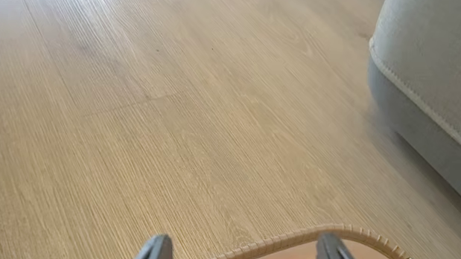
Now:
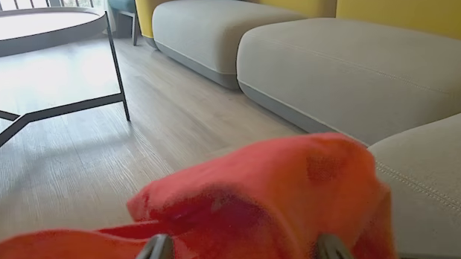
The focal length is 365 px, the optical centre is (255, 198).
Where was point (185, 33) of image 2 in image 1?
out of view
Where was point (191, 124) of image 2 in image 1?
out of view
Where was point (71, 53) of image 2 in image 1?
out of view
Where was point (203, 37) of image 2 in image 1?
out of view
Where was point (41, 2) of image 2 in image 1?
out of view
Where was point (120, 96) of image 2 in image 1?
out of view
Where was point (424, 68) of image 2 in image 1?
out of view
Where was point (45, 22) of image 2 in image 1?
out of view
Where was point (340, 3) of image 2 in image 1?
out of view
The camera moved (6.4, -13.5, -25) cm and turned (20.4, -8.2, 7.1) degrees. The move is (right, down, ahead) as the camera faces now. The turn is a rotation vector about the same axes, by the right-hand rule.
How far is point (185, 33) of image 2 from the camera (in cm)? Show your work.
Same point in image 1: out of view, so can't triangulate
Estimated depth ≈ 213.1 cm
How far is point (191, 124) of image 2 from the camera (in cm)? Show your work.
Same point in image 1: out of view, so can't triangulate
Estimated depth ≈ 161.5 cm
